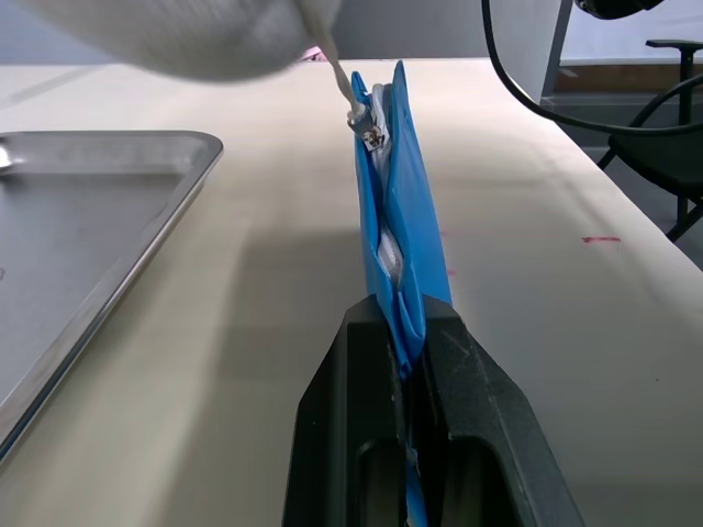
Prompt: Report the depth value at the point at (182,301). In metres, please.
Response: 0.200 m

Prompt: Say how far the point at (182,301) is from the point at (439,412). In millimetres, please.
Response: 166 mm

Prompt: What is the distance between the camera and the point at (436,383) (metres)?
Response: 0.064 m

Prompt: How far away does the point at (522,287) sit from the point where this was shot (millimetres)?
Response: 198 mm

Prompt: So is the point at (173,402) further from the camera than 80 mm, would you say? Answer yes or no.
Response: yes

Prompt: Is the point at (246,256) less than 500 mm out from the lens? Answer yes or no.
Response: yes

